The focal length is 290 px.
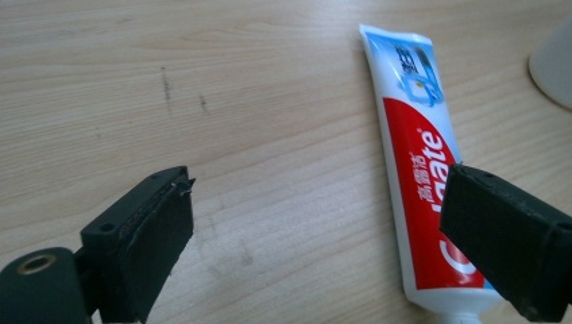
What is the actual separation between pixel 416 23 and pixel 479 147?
0.119m

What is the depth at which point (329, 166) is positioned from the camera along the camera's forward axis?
0.572 ft

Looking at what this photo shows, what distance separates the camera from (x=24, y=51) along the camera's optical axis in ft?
0.651

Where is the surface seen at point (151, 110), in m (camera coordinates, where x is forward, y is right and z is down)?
(0.184, -0.085, -0.033)

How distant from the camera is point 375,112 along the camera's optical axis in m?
0.196

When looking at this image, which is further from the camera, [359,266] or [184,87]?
[184,87]

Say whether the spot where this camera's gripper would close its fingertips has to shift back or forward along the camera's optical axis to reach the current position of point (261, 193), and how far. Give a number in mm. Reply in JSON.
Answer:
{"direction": "forward", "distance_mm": 50}

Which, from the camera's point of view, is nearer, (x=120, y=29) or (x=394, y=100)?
(x=394, y=100)

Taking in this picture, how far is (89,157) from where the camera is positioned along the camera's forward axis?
0.546 feet

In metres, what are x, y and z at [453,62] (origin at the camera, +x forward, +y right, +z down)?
(0.223, 0.129, -0.076)

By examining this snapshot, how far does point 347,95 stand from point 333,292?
126mm

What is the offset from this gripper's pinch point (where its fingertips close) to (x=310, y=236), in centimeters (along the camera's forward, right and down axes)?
(4.1, 0.3, 3.2)

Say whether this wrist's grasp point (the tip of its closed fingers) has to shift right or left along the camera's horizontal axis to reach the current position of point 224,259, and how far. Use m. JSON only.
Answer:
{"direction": "left", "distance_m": 0.040}

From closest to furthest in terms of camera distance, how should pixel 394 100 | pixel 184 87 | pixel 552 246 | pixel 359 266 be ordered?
pixel 552 246 < pixel 359 266 < pixel 394 100 < pixel 184 87

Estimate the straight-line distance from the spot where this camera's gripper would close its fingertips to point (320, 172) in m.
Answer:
0.060

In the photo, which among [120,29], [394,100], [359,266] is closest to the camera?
[359,266]

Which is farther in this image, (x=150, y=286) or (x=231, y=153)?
(x=231, y=153)

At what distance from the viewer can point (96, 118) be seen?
179 millimetres

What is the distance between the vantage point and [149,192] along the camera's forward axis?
0.076m

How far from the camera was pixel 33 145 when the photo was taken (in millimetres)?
167

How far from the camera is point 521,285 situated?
6.8 cm

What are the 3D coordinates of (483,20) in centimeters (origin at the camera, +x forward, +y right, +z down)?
(25.0, 17.0, -12.2)

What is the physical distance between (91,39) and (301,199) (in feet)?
0.619

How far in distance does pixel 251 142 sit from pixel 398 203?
0.297 feet

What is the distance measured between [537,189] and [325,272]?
0.143 metres

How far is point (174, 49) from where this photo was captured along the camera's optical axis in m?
0.209
